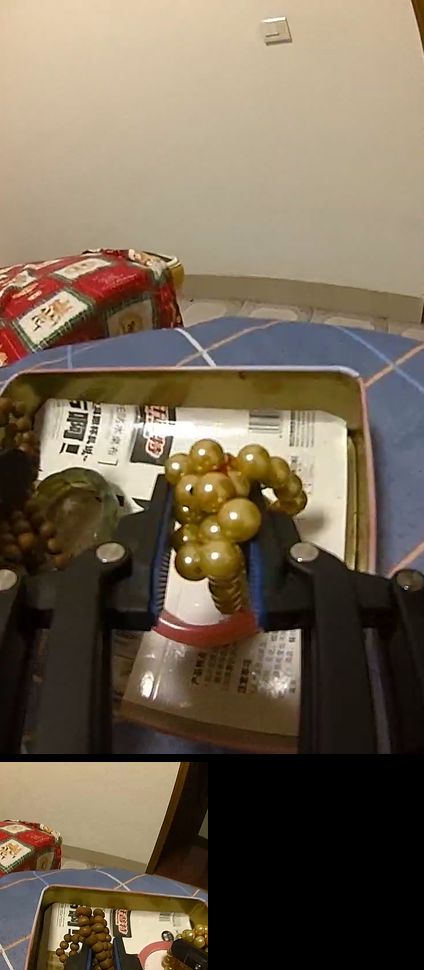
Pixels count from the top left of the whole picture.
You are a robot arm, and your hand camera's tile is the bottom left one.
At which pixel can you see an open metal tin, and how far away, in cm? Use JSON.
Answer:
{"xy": [121, 898], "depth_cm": 18.0}

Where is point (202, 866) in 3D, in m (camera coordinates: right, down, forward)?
(1.230, -0.038, 1.882)

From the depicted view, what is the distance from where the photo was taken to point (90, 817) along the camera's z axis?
4.057 feet

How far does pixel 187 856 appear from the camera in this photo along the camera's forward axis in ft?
6.672

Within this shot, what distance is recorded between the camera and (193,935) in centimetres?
13.7

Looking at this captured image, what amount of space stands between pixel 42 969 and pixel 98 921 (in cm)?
7.6

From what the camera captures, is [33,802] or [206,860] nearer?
[33,802]

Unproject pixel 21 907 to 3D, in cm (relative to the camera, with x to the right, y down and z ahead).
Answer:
(-9.9, 4.7, 18.3)

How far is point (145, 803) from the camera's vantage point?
1127 millimetres

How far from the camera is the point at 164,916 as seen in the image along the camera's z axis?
0.205 metres

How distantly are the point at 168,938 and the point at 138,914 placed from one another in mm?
49

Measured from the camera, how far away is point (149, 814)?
116.7 centimetres

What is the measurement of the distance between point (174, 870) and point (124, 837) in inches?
26.59

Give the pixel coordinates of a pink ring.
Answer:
(151,948)

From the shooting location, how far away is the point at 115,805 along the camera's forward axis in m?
1.170

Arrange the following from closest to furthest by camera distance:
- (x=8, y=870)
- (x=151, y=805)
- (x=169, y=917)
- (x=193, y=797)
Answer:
(x=169, y=917) → (x=8, y=870) → (x=151, y=805) → (x=193, y=797)

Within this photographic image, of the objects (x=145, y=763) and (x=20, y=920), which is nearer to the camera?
(x=20, y=920)

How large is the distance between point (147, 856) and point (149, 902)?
1202 millimetres

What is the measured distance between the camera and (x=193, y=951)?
107 millimetres
